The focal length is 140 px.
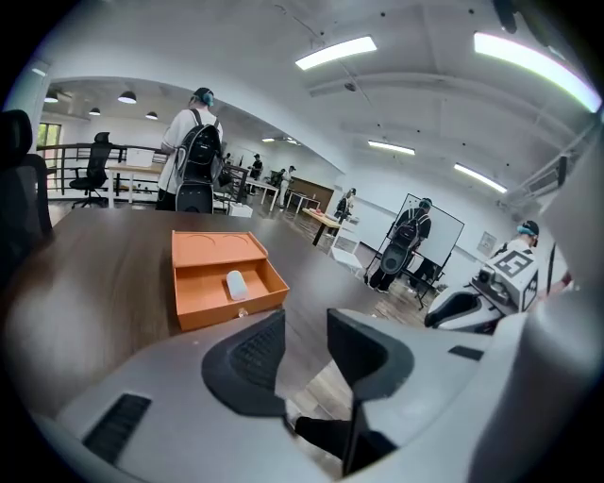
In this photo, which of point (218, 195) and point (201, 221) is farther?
point (218, 195)

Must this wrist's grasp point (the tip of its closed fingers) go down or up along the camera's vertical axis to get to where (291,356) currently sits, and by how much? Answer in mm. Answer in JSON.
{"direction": "down", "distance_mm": 184}

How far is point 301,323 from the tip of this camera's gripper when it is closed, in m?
0.27

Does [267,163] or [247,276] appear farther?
[267,163]

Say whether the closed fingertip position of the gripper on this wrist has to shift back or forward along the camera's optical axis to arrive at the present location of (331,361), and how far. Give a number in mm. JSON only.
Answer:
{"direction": "forward", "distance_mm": 153}

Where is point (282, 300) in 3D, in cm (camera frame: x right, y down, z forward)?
(-5.5, 16.0, 36.1)

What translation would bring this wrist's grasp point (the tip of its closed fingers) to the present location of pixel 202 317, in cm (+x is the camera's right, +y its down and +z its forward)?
(-19.7, 9.1, 10.6)

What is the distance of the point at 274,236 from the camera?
2.469 feet

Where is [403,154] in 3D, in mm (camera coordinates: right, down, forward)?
(3084, -2669, 3457)

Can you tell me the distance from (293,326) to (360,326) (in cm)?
28.6

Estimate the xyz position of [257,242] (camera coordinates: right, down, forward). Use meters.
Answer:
(-0.148, 0.007, 0.446)

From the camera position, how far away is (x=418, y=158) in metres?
3.19

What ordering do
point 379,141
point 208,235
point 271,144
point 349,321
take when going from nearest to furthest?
1. point 349,321
2. point 208,235
3. point 379,141
4. point 271,144

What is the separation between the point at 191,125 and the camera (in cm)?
71.9

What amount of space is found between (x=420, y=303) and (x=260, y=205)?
16.210 feet

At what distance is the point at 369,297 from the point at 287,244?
1.496 ft

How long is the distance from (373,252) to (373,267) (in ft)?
4.33

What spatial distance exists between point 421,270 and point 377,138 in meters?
3.98

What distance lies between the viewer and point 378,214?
4.33 meters

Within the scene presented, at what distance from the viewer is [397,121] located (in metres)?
2.36

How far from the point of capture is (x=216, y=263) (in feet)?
1.03

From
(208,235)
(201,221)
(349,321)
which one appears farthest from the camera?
(201,221)

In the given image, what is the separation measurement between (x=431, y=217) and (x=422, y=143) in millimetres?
2130

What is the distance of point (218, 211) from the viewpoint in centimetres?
251.6

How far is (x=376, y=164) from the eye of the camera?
14.051 ft

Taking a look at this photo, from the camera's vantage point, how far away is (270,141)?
185.84 inches

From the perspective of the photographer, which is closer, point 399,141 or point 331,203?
point 399,141
